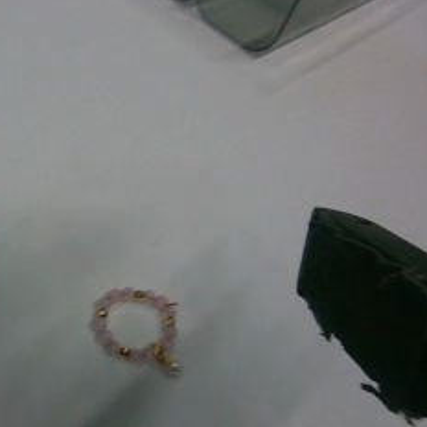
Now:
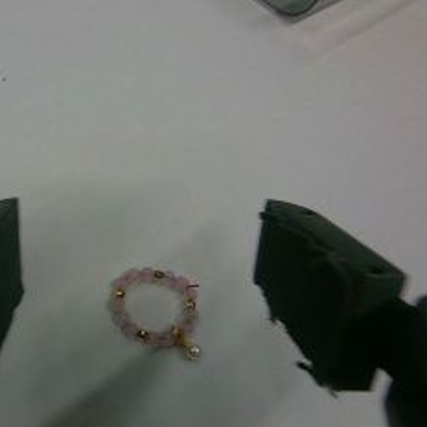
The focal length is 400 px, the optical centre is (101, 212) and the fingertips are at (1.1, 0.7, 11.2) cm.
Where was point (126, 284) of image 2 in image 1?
[108, 304]
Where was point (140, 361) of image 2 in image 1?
[123, 379]
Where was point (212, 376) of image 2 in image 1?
[196, 392]
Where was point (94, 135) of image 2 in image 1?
[73, 162]
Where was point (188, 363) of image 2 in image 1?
[169, 379]
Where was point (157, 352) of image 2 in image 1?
[139, 369]
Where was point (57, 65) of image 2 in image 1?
[39, 96]
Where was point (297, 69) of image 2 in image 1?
[265, 99]
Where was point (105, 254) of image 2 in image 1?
[87, 276]
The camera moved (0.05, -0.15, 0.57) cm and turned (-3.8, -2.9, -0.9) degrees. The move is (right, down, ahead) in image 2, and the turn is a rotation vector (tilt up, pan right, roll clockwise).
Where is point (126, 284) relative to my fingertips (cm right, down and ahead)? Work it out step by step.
Same point in image 1: (108, 304)
Lens distortion: small
With the camera's turn undone = (108, 304) rotated by (3.8, 2.9, 0.9) degrees = (127, 277)
Disparity in y = 277 − 284 = -7 px, too small to triangulate
Depth by eye ≈ 13.0 cm
Right of the camera = (x − centre x) × depth / focal length = (126 − 101) × 13.0 / 400 = 0.8 cm
Down from the camera = (y − centre y) × depth / focal length = (284 − 212) × 13.0 / 400 = 2.3 cm
Offset = (right, down, depth) − fingertips = (0.8, 2.3, 13.0) − (1.1, 0.7, 11.2) = (-0.3, 1.6, 1.8) cm
Would the fingertips close on that exact spot? no
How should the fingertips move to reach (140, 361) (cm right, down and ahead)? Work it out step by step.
Same point in image 1: (123, 379)
Lens distortion: small
With the camera's turn undone = (123, 379) rotated by (3.8, 2.9, 0.9) degrees = (140, 350)
Disparity in y = 350 − 361 = -11 px
Pixels from centre = 350 − 212 = 138 px
Depth = (focal length × move down − pixels from centre × move ahead) / disparity = (400 × (-0.15) − 138 × 0.57) / (-11) = (-60 − 78.66) / (-11) = -138.66 / (-11) = 12.6 cm
Right of the camera = (x − centre x) × depth / focal length = (140 − 101) × 12.6 / 400 = 1.2 cm
Down from the camera = (y − centre y) × depth / focal length = (361 − 212) × 12.6 / 400 = 4.7 cm
Offset = (right, down, depth) − fingertips = (1.2, 4.7, 12.6) − (1.1, 0.7, 11.2) = (0.1, 4.0, 1.4) cm
Would the fingertips close on that exact spot? no
